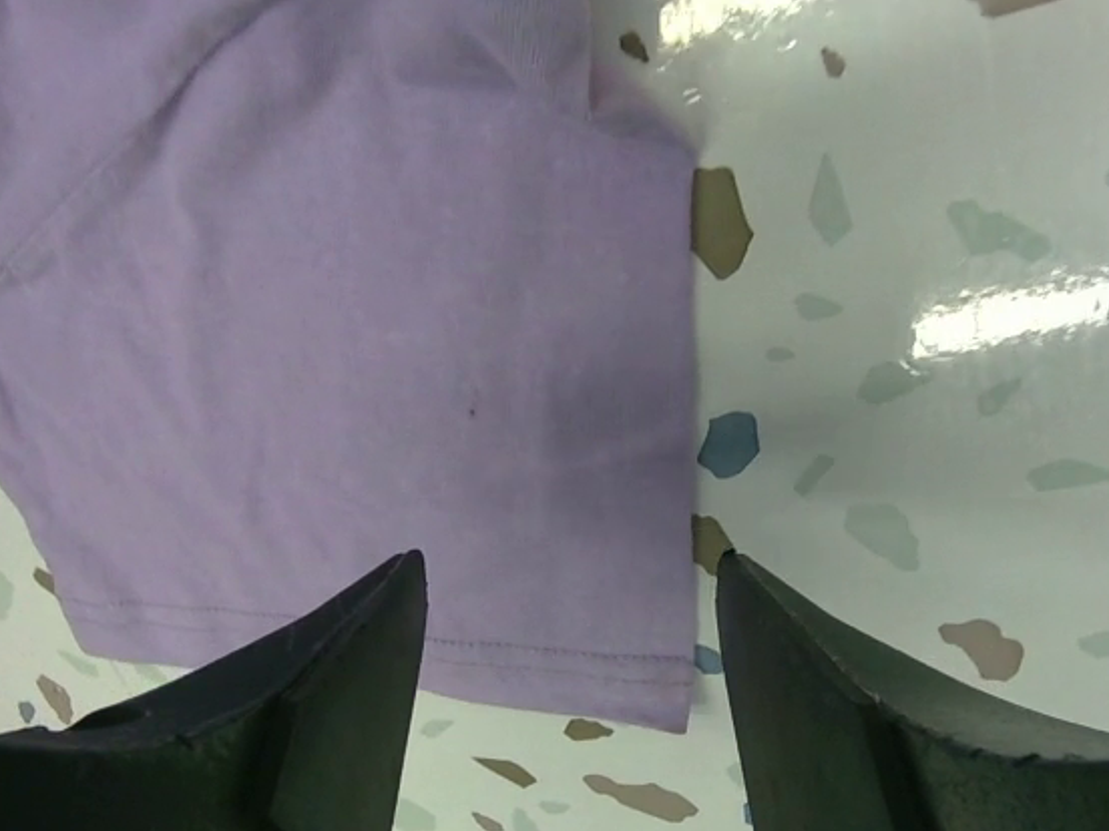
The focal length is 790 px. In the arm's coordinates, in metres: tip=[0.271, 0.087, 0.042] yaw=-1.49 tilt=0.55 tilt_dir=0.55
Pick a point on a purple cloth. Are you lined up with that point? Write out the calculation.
Purple cloth: at (304, 275)
Spot straight below the gripper: (612, 501)
Gap right in the picture: about -0.070 m
Gap up in the picture: about 0.049 m
Picture right, in the arm's axes = (cos(yaw), sin(yaw)) = (cos(-1.49), sin(-1.49)) = (0.081, -0.997)
Picture up, in the arm's axes = (-sin(yaw), cos(yaw)) = (0.997, 0.081)
Move = gap right * picture right + gap up * picture up = -0.070 * (0.081, -0.997) + 0.049 * (0.997, 0.081) = (0.043, 0.074) m
Target = tip + move = (0.271, 0.087) + (0.043, 0.074) = (0.314, 0.161) m
Length of the move = sqrt(0.043^2 + 0.074^2) = 0.086 m
Lined up (within 0.02 m)? 0.086 >= 0.02, so no
